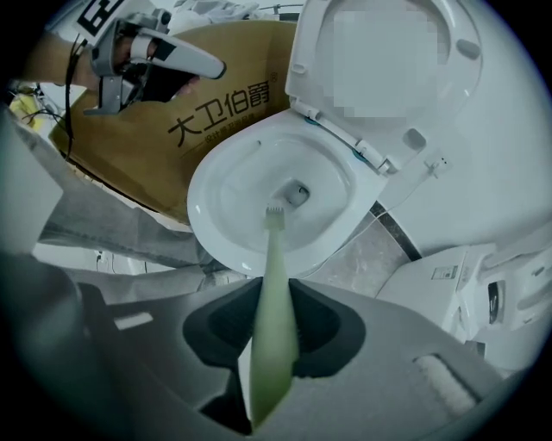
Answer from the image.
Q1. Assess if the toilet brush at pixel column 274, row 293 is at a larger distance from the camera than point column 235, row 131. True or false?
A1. false

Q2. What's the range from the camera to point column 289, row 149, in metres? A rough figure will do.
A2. 0.39m.

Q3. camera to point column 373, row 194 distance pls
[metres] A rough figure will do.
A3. It's 0.25m away.

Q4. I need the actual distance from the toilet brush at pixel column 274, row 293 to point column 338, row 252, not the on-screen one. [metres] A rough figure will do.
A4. Just about 0.60m.

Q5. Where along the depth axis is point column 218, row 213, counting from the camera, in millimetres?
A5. Approximately 295mm.

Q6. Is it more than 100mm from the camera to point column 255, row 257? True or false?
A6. true

